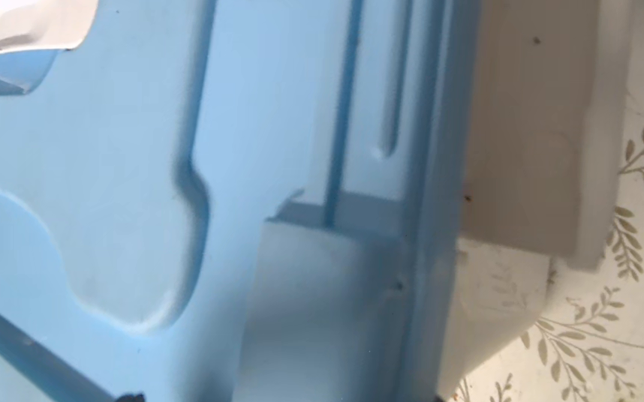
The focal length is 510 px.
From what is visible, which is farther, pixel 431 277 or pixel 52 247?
pixel 52 247

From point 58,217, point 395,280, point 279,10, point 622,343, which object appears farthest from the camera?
point 622,343

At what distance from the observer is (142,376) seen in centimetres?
11.4

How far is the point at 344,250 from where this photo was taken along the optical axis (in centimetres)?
7.9

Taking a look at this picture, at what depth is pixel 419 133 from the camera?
0.077 m

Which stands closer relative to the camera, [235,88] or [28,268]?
[235,88]

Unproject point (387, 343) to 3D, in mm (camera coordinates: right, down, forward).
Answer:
(9, 18, 76)

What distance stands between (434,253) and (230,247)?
42 millimetres

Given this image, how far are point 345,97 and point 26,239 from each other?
120 millimetres

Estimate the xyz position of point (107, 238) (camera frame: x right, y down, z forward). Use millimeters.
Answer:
(-54, 8, 124)

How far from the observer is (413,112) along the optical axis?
3.03 inches

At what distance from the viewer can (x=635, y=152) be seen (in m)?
0.219

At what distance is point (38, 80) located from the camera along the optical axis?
0.158m

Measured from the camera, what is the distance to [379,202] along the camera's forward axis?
0.258 feet

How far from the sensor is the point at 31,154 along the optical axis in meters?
0.152

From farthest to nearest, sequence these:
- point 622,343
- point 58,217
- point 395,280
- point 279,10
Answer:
point 622,343, point 58,217, point 279,10, point 395,280

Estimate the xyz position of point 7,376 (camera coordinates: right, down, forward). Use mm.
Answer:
(-87, 45, 138)

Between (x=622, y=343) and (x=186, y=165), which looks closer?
(x=186, y=165)

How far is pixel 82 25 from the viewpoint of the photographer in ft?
0.465

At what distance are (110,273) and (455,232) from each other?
83 millimetres

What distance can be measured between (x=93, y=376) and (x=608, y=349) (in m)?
0.199

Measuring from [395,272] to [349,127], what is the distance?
23mm
